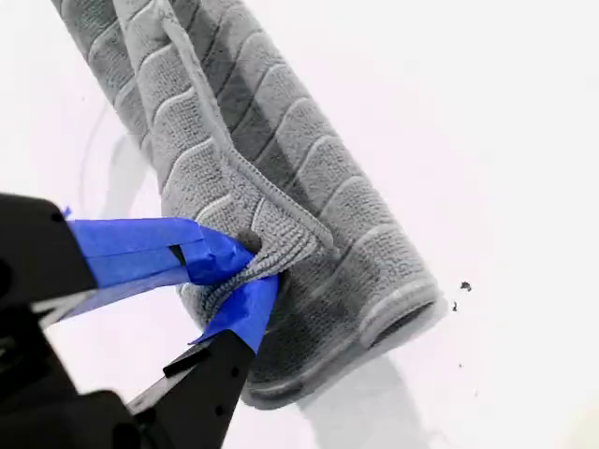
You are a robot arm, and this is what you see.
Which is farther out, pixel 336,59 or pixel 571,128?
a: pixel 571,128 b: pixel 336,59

b

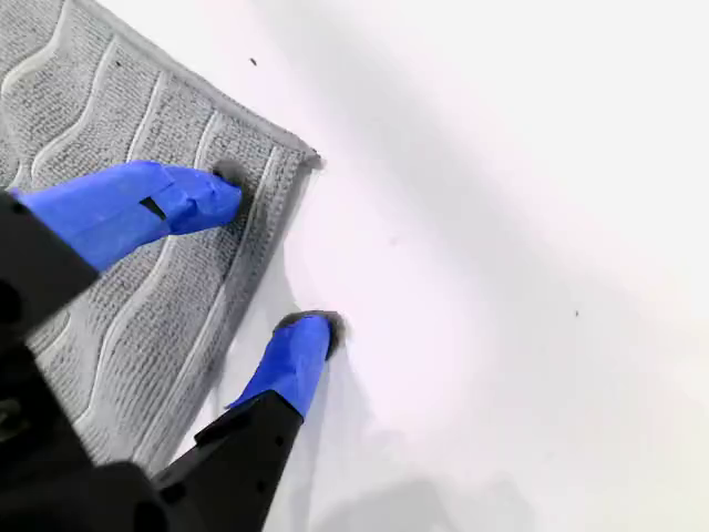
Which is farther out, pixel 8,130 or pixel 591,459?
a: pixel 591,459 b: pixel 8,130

b

